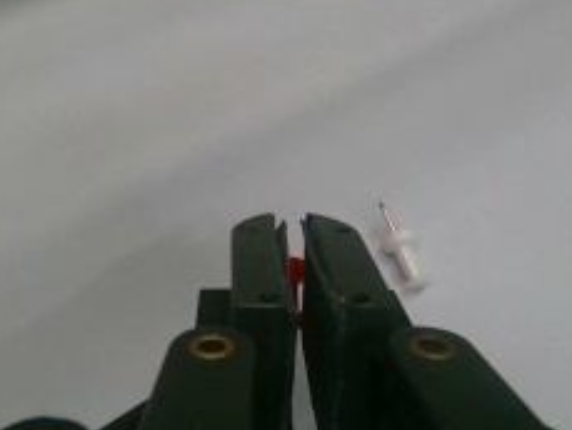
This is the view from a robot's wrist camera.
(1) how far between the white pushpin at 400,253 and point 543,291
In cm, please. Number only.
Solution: 3.5
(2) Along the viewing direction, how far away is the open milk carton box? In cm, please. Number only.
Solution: Not found.
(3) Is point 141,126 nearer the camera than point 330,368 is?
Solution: No.
